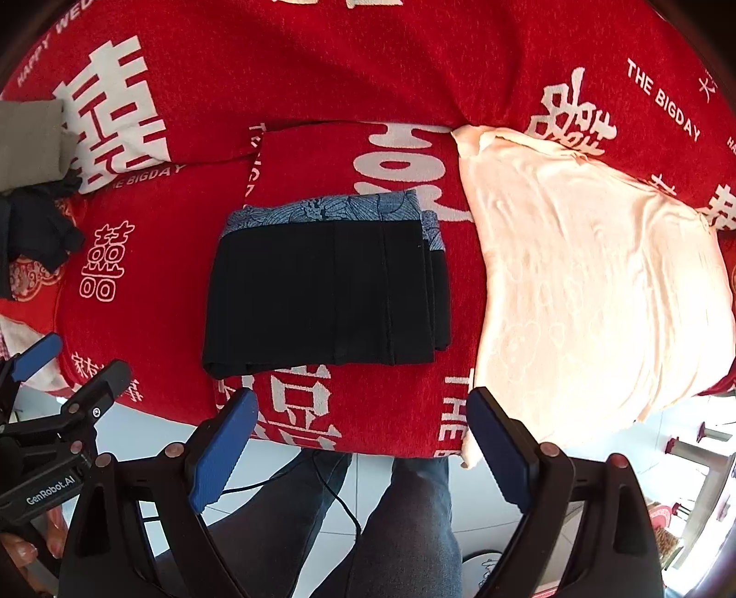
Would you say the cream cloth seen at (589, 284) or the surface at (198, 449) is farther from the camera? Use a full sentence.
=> Of the cream cloth seen at (589, 284) and the surface at (198, 449), the one sitting further away is the cream cloth seen at (589, 284).
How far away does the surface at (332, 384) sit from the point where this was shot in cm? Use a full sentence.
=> Along the camera's viewing axis, the surface at (332, 384) is 32.2 centimetres out.
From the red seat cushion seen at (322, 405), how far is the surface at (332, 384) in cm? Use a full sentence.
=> The red seat cushion seen at (322, 405) and the surface at (332, 384) are 3.1 centimetres apart.
